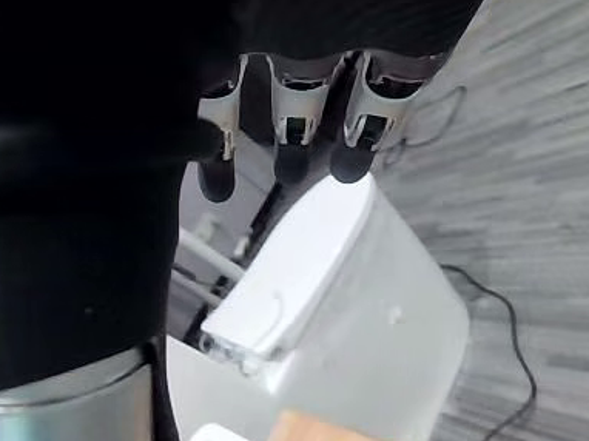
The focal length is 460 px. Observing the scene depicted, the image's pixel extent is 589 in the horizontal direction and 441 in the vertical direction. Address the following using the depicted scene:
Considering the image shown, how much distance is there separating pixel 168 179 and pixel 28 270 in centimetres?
2.1

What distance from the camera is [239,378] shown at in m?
0.766

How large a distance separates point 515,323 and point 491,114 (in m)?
0.645

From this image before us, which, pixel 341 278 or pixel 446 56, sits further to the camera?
pixel 341 278

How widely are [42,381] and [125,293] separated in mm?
16

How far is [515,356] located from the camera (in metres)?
0.883

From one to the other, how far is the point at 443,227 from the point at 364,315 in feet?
1.345

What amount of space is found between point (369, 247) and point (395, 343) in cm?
20.6

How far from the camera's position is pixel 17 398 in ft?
0.175

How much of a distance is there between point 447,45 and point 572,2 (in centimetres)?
153.6

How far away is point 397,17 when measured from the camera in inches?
3.42

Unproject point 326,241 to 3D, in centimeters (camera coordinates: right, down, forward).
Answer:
(6.3, 4.4, 97.3)

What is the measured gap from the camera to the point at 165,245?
0.065m

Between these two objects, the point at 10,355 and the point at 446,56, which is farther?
the point at 446,56

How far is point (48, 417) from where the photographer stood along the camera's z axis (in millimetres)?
55

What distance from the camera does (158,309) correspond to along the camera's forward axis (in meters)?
0.065

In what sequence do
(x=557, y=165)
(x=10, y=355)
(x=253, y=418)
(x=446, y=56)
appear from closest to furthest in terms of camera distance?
(x=10, y=355)
(x=446, y=56)
(x=253, y=418)
(x=557, y=165)

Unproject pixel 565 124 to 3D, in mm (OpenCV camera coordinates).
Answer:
(578, -199, 1138)

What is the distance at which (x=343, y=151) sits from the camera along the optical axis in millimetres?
174

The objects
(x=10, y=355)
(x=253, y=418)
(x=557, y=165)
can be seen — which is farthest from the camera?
(x=557, y=165)

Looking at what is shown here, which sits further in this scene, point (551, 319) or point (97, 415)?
point (551, 319)

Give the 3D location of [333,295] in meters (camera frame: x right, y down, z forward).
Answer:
(0.074, 0.142, 0.888)

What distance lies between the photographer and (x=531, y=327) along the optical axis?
0.899m
